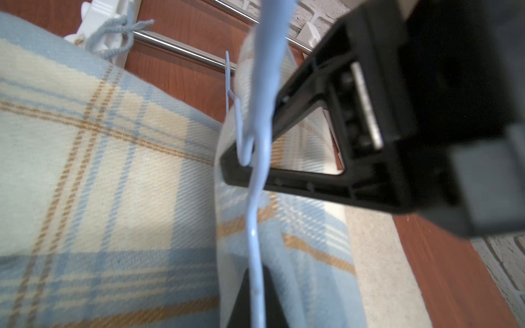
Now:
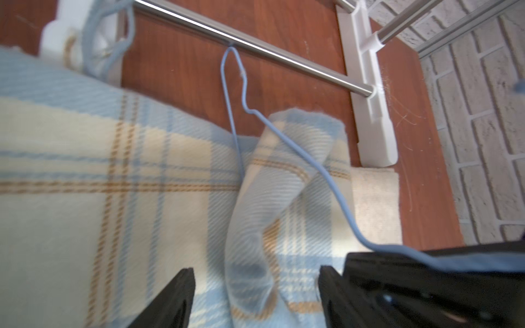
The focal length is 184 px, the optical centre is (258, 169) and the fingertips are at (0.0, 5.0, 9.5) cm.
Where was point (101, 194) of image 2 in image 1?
[74, 127]
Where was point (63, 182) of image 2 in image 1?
[43, 111]
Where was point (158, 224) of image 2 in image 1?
[127, 172]
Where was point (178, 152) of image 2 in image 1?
[153, 117]
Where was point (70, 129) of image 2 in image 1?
[59, 76]
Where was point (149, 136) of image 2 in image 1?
[127, 98]
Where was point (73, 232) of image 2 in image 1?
[40, 153]
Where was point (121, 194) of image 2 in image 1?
[93, 133]
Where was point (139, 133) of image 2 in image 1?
[118, 93]
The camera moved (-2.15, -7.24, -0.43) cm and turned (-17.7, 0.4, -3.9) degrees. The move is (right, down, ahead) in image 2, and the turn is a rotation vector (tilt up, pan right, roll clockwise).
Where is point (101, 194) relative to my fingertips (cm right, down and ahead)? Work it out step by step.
Match in image 1: (74, 127)
Lens distortion: small
Corrected for the turn = (74, 127) rotated by (17.7, -0.4, 3.9) degrees = (50, 44)
Shift in y = 44 - 194 = -150 px
Pixels from centre = 44 - 169 = -125 px
Depth = (focal length * move down - pixels from centre * move ahead) / shift = (184 * (-7.24) - (-125) * (-0.43)) / (-150) = (-1332.16 - 53.75) / (-150) = -1385.91 / (-150) = 9.2 cm
Right of the camera = (x - centre x) * depth / focal length = (101 - 258) * 9.2 / 184 = -7.8 cm
Down from the camera = (y - centre y) * depth / focal length = (194 - 169) * 9.2 / 184 = 1.2 cm
Offset = (right, down, depth) - fingertips = (-7.8, 1.2, 9.2) - (0.0, 5.0, 9.5) = (-7.8, -3.8, -0.3) cm
Is that point where the fingertips would close? no
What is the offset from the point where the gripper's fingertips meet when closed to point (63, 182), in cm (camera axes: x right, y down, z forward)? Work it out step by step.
Match in image 1: (43, 111)
Lens distortion: small
Corrected for the turn = (43, 111) rotated by (17.7, -0.4, 3.9) degrees = (7, 19)
Shift in y = 19 - 182 = -163 px
Pixels from centre = 19 - 169 = -150 px
Depth = (focal length * move down - pixels from centre * move ahead) / shift = (184 * (-7.24) - (-150) * (-0.43)) / (-163) = (-1332.16 - 64.5) / (-163) = -1396.66 / (-163) = 8.6 cm
Right of the camera = (x - centre x) * depth / focal length = (63 - 258) * 8.6 / 184 = -9.1 cm
Down from the camera = (y - centre y) * depth / focal length = (182 - 169) * 8.6 / 184 = 0.6 cm
Offset = (right, down, depth) - fingertips = (-9.1, 0.6, 8.6) - (0.0, 5.0, 9.5) = (-9.1, -4.4, -0.9) cm
Is that point where the fingertips would close? no
